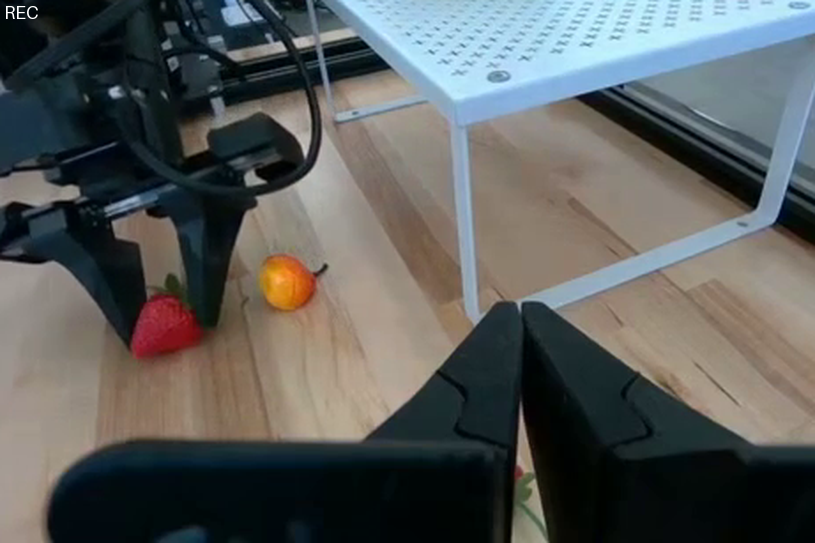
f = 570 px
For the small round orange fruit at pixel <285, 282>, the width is 34 millimetres.
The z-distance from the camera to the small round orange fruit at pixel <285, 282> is 325 millimetres.
